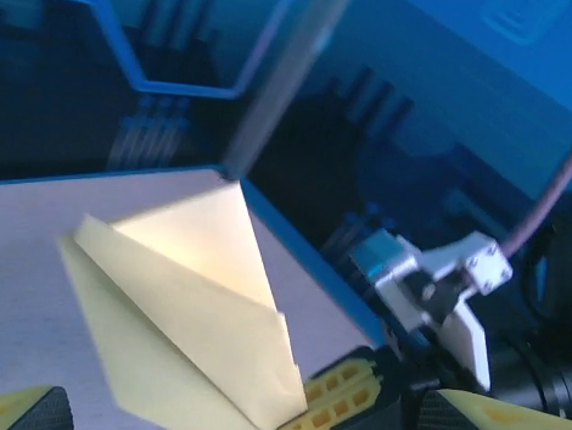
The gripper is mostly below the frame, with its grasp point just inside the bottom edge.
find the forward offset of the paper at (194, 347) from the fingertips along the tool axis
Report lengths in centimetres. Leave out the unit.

11.3

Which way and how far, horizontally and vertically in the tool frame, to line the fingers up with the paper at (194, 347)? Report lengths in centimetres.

left 2.5 and down 7.9

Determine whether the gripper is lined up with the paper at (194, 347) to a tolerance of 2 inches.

no

